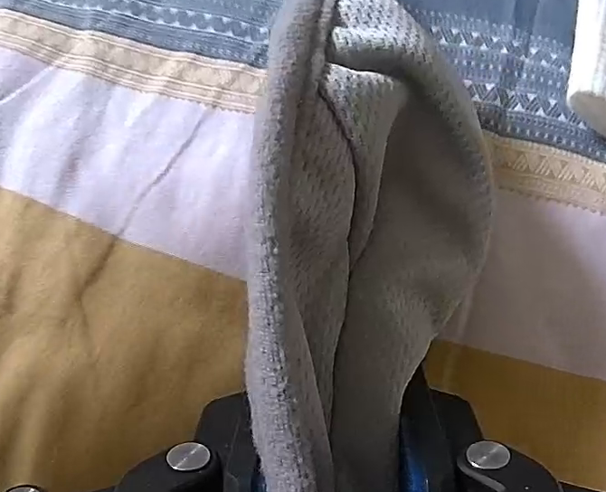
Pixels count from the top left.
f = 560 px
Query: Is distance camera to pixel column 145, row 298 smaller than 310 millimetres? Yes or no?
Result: Yes.
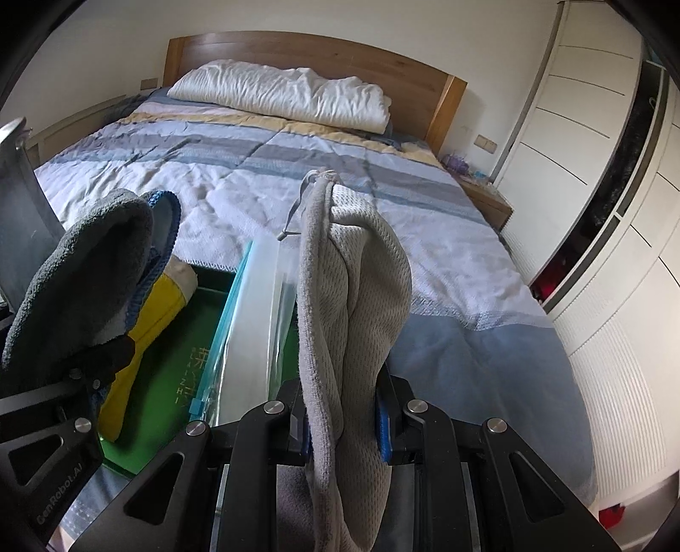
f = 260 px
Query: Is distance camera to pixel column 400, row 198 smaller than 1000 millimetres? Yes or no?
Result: Yes.
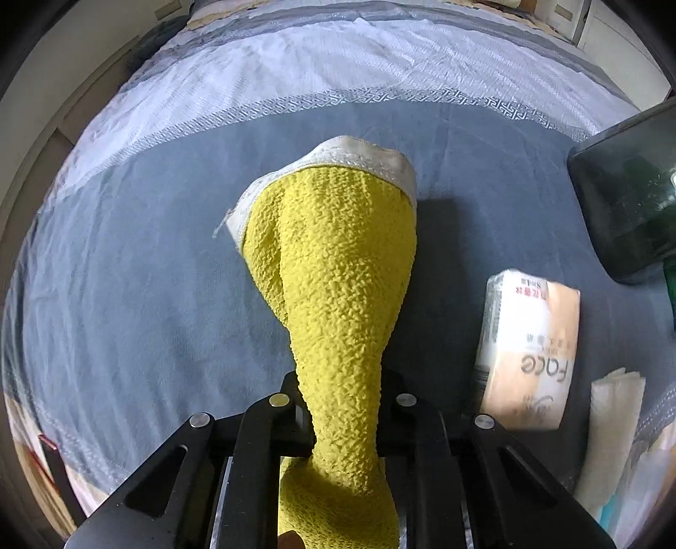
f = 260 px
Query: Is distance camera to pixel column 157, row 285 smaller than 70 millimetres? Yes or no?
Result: No.
